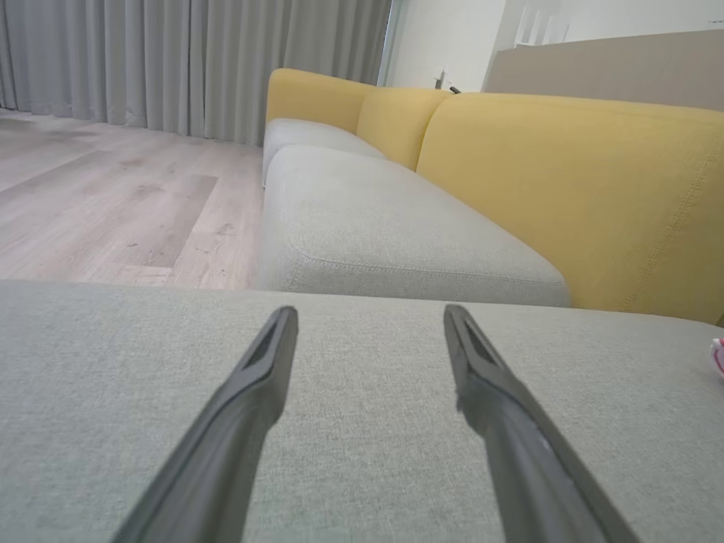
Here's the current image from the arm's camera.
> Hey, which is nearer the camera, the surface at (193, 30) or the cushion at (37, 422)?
The nearer one is the cushion at (37, 422).
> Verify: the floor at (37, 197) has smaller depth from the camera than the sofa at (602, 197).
No.
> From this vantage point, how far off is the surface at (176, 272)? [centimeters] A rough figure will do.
Estimated at 107 centimeters.
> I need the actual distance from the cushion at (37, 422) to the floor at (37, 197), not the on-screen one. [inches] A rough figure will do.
The distance is about 64 inches.
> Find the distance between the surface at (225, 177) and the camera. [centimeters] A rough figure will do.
The depth is 214 centimeters.
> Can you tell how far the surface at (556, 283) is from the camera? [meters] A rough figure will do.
That's 0.67 meters.
